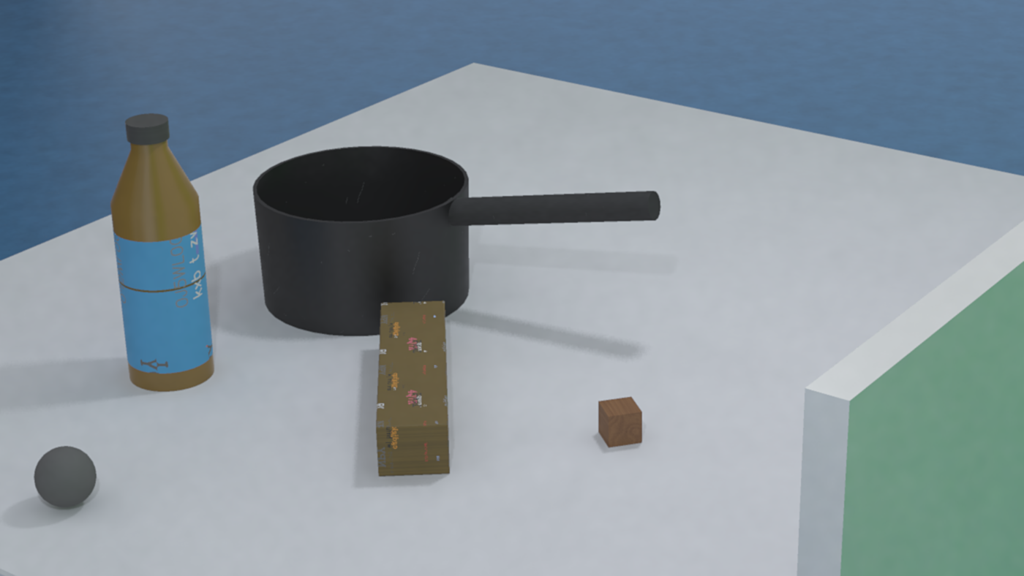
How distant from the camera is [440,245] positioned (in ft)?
5.018

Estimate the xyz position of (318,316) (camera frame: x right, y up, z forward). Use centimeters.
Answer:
(-14.9, -2.2, 153.0)

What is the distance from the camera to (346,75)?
4.887 metres

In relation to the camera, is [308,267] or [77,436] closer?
[77,436]

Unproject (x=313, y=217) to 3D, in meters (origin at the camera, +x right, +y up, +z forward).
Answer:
(-0.165, 0.058, 1.649)

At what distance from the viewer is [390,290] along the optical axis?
1.518 meters

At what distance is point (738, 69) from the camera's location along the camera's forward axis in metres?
4.869

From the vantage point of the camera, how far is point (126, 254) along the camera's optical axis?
1413mm

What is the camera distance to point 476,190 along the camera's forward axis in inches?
71.26

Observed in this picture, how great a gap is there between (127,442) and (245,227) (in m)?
0.394

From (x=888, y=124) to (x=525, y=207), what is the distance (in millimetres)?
3110

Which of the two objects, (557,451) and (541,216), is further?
(541,216)

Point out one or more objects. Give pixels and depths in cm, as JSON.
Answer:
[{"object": "block", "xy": [619, 422], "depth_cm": 135.3}, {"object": "pot", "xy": [393, 252], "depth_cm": 150.6}]

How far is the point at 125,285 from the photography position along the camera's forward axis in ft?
4.681

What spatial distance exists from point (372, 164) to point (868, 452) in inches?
34.94

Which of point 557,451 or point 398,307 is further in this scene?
point 398,307

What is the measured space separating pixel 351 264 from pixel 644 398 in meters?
0.250

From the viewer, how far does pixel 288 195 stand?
162.5 centimetres
